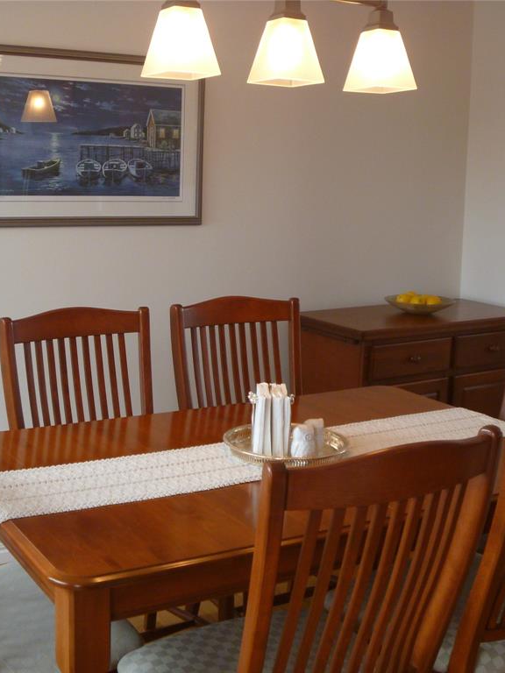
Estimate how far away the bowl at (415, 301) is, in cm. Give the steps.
Edge pixels: (386, 299), (448, 307)
True span ≈ 26.3 cm
Span in pixels = √((448 - 386)² + (307 - 299)²) = 63 px
Focal length ≈ 910 px
Depth = focal length · true span / span in pixels = 910 · 26.3 / 63 = 379.9 cm
